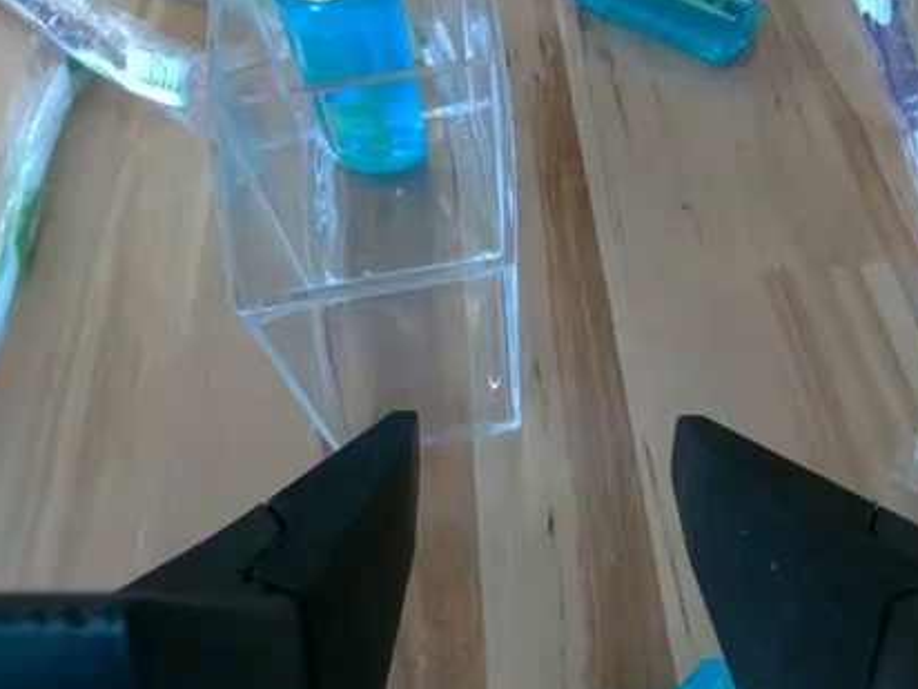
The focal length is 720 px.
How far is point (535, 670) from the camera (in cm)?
17.1
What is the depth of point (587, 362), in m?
0.21
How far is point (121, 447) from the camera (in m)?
0.21
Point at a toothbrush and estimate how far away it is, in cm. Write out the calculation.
Pixel: (101, 36)
Opposite edges: (67, 54), (95, 6)
Size in pixels = √((95 - 67)² + (54 - 6)²) = 56 px
Real size ≈ 2.3 cm
Distance = focal length · real size / size in pixels = 720 · 2.3 / 56 = 29.6 cm
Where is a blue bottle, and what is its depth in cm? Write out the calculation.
Pixel: (339, 1)
Opposite edges: (297, 61), (407, 24)
Size in pixels = √((407 - 297)² + (61 - 24)²) = 116 px
Real size ≈ 3.4 cm
Distance = focal length · real size / size in pixels = 720 · 3.4 / 116 = 21.1 cm
